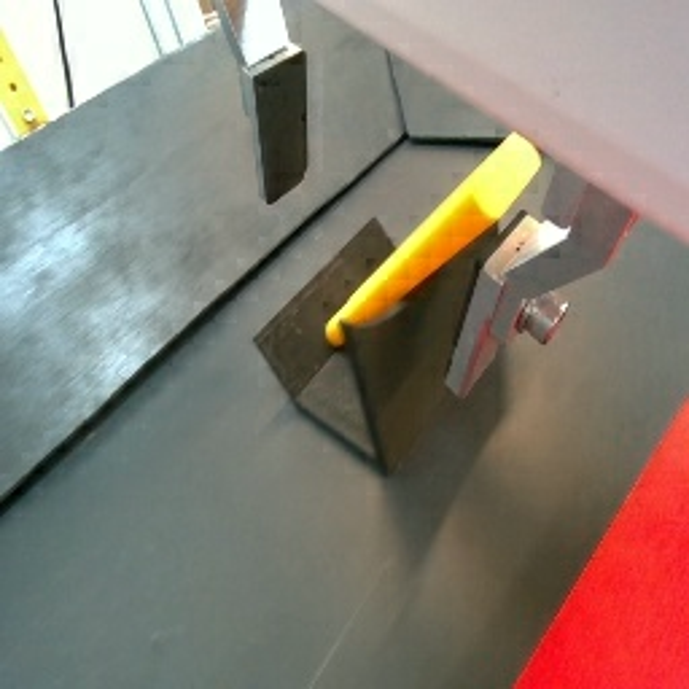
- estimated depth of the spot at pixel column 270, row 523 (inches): 8.8
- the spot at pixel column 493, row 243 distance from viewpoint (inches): 9.6
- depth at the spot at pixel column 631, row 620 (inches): 4.1
